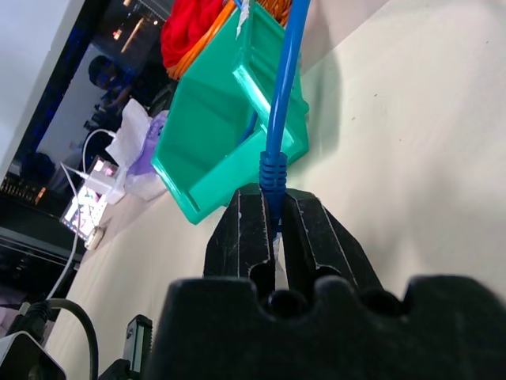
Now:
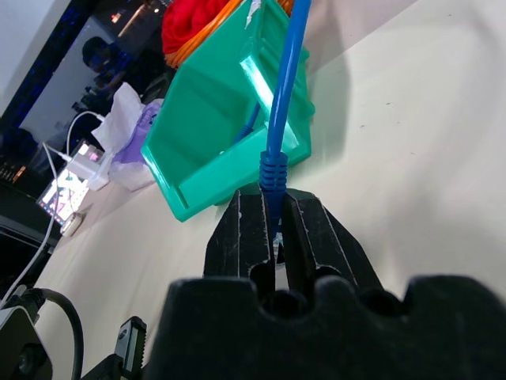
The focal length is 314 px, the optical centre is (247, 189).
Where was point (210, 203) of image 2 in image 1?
[219, 205]
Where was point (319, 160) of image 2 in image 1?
[316, 155]
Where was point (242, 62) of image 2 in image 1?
[234, 72]
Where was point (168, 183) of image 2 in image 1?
[178, 189]
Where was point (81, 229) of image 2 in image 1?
[103, 242]
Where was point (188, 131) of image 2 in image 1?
[193, 139]
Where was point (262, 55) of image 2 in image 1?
[252, 63]
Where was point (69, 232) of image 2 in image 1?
[92, 245]
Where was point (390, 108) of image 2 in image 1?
[379, 99]
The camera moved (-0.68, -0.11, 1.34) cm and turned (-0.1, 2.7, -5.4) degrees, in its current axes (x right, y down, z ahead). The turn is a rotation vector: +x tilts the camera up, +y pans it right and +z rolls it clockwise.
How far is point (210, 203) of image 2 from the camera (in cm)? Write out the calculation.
Same point in image 1: (219, 205)
Lens distortion: small
Without the rotation = (219, 205) rotated by (0.1, -2.7, 5.4) degrees = (203, 201)
Parallax in x = 203 - 210 = -7 px, too small to triangulate
Estimated depth ≈ 23.1 cm
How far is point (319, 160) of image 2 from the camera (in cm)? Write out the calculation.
Same point in image 1: (316, 155)
Lens distortion: small
Without the rotation = (316, 155) rotated by (0.1, -2.7, 5.4) degrees = (304, 161)
Parallax in x = 304 - 319 = -15 px
Pixels from centre = 304 - 247 = 57 px
Depth = (focal length × move right - pixels from centre × move ahead) / parallax = (314 × (-0.68) - 57 × 1.34) / (-15) = (-213.52 - 76.38) / (-15) = -289.9 / (-15) = 19.3 cm
